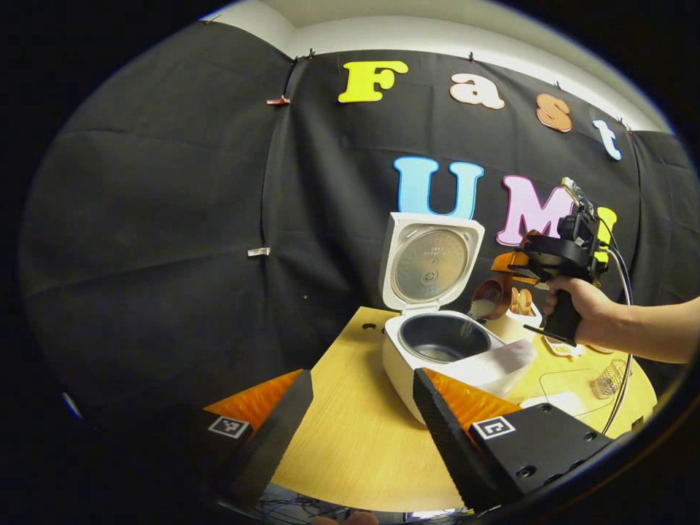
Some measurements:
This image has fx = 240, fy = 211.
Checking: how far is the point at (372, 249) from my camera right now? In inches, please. 34.1 in
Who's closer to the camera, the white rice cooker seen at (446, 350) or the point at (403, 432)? the point at (403, 432)
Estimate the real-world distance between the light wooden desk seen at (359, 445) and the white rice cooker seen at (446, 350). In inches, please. 13.8 in
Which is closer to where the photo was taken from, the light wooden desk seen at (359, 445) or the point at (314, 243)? the light wooden desk seen at (359, 445)
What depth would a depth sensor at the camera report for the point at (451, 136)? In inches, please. 27.3 in
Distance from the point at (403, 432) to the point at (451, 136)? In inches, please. 40.0 in
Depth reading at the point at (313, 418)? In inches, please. 14.5 in
